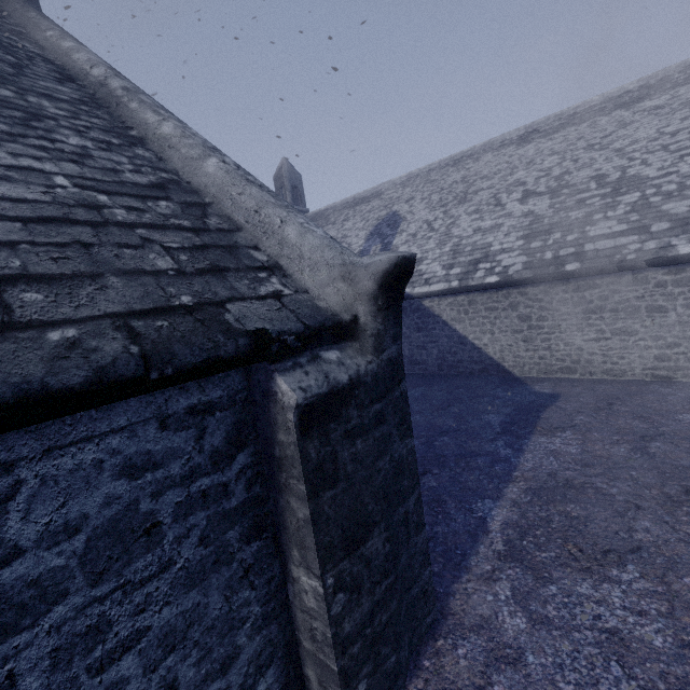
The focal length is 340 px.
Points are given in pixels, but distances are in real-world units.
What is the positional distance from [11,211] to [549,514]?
5.81 meters

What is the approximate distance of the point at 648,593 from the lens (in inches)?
123

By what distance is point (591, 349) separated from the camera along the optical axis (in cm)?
909

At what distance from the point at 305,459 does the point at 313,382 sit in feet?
1.51

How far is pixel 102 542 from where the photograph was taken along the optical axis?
1562mm

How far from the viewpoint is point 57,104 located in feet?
11.1

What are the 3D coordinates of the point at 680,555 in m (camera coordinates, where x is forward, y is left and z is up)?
(3.47, -3.37, -2.12)

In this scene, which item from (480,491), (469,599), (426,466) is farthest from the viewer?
(426,466)

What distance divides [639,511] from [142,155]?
674cm

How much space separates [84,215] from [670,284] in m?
10.7

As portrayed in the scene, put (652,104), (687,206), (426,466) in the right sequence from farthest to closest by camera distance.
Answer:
(652,104)
(687,206)
(426,466)

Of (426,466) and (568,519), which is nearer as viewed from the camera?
(568,519)

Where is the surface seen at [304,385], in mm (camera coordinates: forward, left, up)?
(2080, 244, -244)

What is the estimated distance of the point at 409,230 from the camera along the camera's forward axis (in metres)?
14.6

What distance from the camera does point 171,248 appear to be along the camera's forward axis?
2346 millimetres

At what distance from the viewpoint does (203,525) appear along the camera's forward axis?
6.27 ft

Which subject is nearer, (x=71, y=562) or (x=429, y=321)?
(x=71, y=562)

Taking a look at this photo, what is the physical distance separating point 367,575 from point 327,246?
2.45 meters

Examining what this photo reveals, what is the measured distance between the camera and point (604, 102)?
12.6 metres

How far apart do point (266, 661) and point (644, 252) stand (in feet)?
34.1

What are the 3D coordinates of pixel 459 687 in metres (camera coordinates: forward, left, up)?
(2.62, -0.87, -2.60)

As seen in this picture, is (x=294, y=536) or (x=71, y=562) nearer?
(x=71, y=562)

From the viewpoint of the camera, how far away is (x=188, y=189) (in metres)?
3.18
